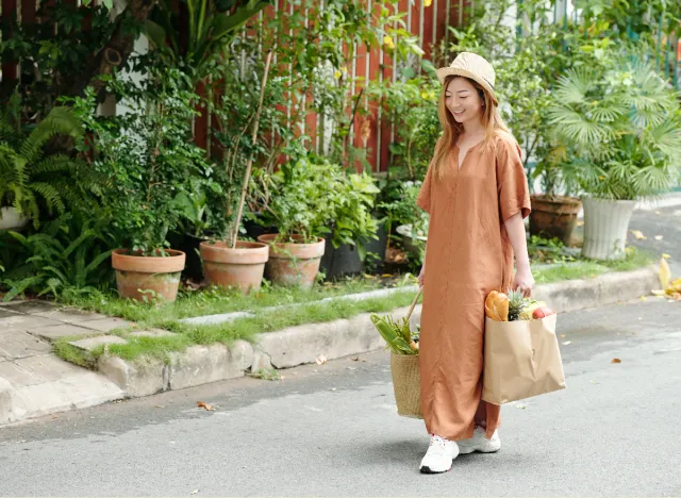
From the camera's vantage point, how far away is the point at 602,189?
9508mm

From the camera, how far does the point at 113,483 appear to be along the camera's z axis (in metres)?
4.26

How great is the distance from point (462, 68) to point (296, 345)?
8.39 ft

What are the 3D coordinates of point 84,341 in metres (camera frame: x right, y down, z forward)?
(-1.39, 0.50, 5.95)

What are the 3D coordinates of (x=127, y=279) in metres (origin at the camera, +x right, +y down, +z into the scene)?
(-1.37, 0.19, 6.98)

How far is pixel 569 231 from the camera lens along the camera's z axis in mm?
10336

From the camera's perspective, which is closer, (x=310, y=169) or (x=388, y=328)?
(x=388, y=328)

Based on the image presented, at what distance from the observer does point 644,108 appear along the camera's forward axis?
9.54 metres

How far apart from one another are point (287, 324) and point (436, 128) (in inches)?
120

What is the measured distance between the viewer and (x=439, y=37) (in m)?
10.8

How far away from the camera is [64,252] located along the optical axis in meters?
7.22

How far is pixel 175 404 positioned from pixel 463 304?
1791 mm

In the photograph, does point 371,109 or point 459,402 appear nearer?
point 459,402

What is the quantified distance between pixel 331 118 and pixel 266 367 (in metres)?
3.49

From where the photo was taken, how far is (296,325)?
6.73 metres

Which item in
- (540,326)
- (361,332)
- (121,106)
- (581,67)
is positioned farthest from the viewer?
(581,67)

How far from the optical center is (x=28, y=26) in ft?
25.8

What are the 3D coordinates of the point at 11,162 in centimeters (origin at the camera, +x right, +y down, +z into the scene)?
(-221, -58, 730)

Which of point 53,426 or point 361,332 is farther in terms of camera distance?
point 361,332

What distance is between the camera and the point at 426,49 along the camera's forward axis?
1066cm

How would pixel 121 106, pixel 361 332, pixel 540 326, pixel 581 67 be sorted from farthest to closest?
pixel 581 67
pixel 121 106
pixel 361 332
pixel 540 326

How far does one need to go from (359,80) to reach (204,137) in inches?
57.8

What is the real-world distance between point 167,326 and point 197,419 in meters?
1.15
